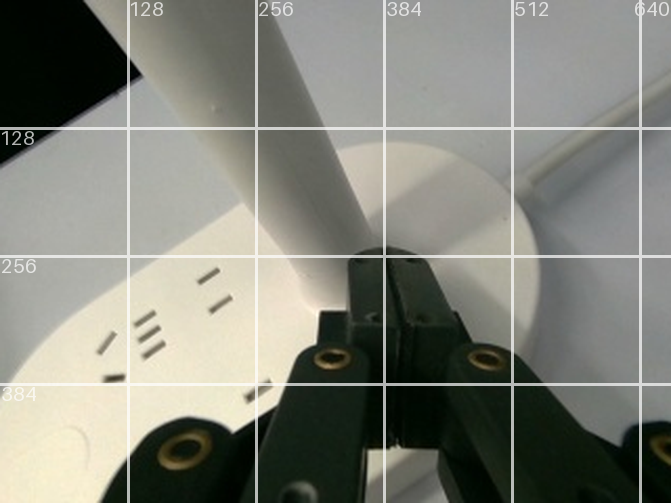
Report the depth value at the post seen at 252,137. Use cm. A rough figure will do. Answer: 8 cm
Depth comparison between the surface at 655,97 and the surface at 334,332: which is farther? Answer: the surface at 655,97
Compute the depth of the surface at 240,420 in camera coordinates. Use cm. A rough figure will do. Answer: 11 cm
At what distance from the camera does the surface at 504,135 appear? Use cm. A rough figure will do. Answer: 18 cm
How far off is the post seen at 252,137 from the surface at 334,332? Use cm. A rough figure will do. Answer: 4 cm
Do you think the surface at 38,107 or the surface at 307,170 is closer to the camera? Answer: the surface at 307,170
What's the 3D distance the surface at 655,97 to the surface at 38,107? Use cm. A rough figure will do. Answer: 37 cm
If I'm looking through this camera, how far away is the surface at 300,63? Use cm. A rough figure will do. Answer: 25 cm
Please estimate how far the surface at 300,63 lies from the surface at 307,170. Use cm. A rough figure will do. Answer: 19 cm
